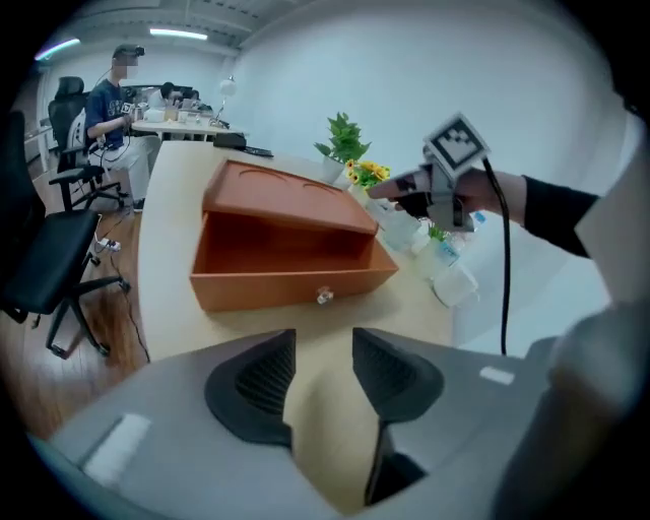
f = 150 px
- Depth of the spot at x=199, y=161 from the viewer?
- about 0.323 metres
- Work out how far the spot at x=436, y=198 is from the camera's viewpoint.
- about 0.171 metres
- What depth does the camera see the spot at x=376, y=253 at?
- about 0.250 metres
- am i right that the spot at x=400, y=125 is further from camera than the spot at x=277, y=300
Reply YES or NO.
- YES
